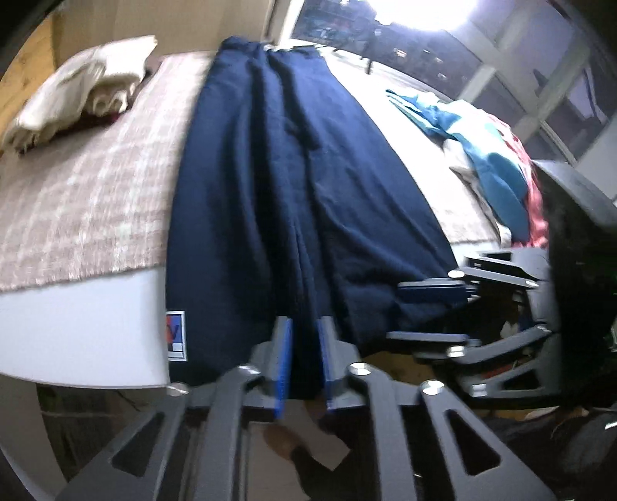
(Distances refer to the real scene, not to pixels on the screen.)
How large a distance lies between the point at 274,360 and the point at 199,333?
0.175 feet

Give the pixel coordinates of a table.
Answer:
(85, 331)

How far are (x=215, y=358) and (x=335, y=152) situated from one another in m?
0.188

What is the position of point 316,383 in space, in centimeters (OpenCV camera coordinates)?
(0.6, 6.8, 12.0)

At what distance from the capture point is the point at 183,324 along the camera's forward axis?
4.45 inches

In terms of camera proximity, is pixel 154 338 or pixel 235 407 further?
pixel 154 338

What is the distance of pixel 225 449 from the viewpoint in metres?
0.043

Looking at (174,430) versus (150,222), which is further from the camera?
(150,222)

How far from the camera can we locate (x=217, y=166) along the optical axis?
0.160 meters

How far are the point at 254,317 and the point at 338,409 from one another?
0.075 meters

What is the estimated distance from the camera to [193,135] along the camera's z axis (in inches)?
6.59

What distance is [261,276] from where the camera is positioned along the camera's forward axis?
0.136 m

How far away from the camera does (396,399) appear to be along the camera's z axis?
6.5cm

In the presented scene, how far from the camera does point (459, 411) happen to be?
5.2cm

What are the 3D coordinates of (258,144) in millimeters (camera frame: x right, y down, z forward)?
(-38, -93, 173)

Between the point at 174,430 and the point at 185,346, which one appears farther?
the point at 185,346

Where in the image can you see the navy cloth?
(292,184)

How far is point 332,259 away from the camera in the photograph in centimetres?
15.2
